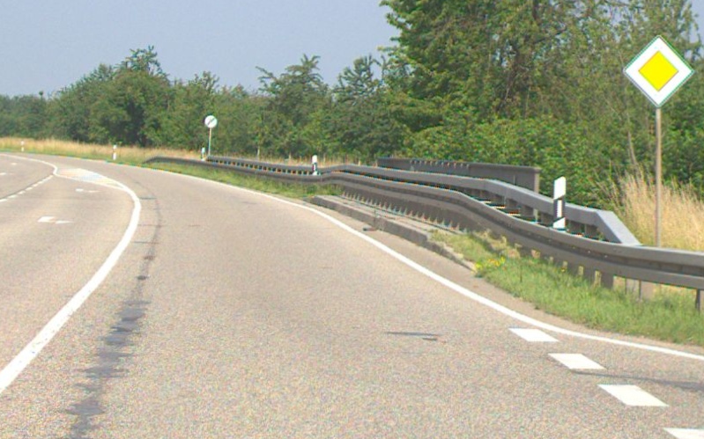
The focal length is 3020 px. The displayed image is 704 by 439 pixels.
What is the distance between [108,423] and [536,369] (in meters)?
4.33

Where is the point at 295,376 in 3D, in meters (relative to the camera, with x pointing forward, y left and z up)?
(17.46, 0.33, -0.90)

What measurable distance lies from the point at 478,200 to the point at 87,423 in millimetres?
32638

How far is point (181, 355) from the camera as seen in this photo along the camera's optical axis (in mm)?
18830

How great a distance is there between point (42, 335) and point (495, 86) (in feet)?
168

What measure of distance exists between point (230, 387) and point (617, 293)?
9.84 metres

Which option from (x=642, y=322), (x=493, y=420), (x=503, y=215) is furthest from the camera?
(x=503, y=215)

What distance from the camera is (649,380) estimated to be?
17875 millimetres

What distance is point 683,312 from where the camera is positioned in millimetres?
24024

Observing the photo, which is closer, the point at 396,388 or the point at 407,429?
the point at 407,429

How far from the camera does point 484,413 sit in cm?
1551

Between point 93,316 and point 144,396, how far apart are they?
6.27 metres

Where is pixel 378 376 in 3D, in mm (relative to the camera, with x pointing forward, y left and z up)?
(17529, -152, -911)

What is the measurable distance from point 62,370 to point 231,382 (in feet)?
3.47

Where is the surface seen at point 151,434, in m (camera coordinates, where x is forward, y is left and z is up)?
(14.14, 0.94, -1.00)

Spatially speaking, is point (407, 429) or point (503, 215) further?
point (503, 215)

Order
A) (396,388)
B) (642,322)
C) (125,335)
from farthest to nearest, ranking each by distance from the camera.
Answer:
(642,322)
(125,335)
(396,388)

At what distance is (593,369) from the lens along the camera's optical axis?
18497mm

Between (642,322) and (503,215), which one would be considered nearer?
(642,322)

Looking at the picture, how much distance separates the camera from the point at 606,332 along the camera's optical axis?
21.9m

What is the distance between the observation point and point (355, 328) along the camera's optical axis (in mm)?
21716

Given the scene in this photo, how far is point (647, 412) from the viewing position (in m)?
15.9

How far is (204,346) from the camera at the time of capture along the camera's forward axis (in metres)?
19.7
